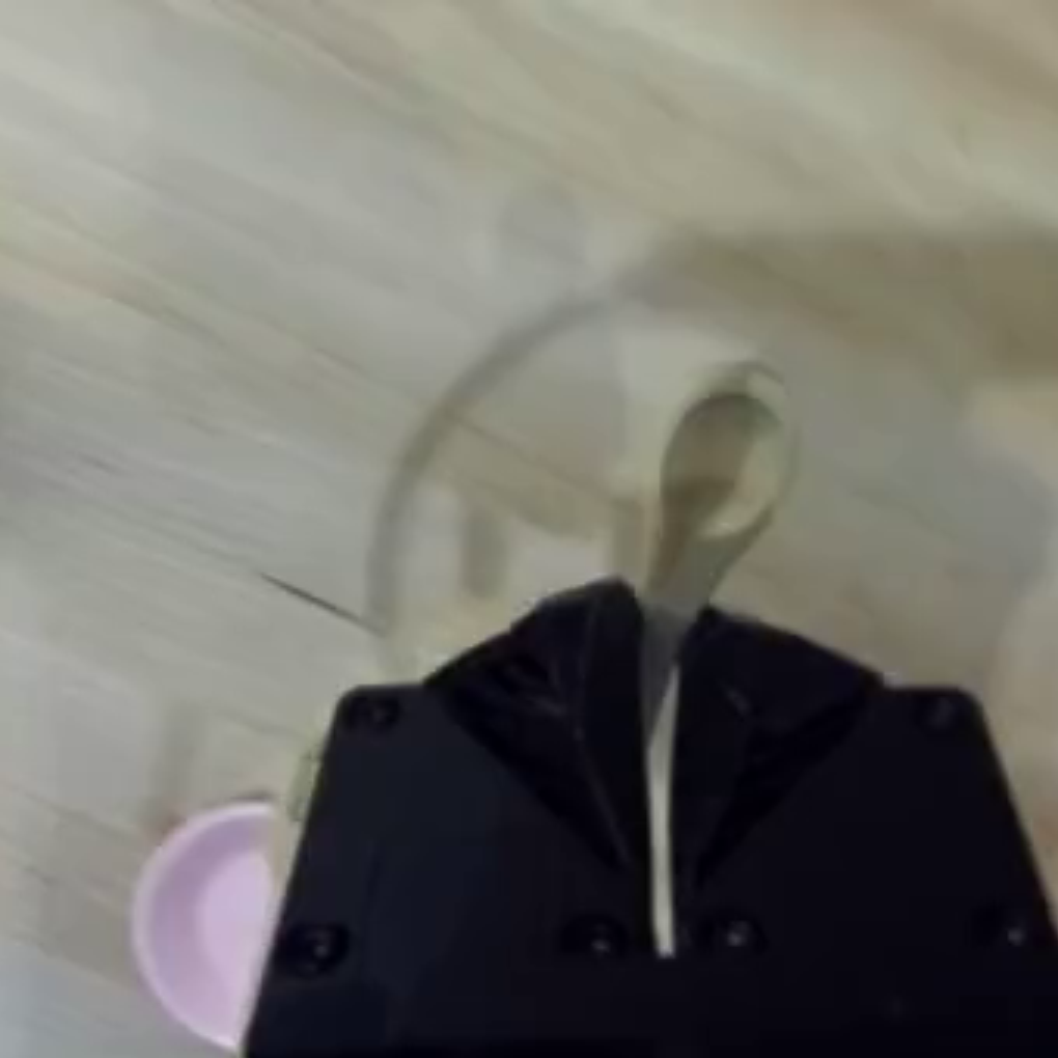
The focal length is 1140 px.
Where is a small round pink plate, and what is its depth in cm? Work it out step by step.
Location: (210, 875)
Edge pixels: (179, 1022), (222, 808)
Apparent size = √((222 − 179)² + (1022 − 808)²) = 218 px
Physical size ≈ 6.9 cm
Distance = focal length × physical size ÷ apparent size = 1140 × 6.9 ÷ 218 = 36.1 cm
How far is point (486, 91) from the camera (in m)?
0.315
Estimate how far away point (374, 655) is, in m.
0.339
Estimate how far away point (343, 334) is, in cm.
32.5
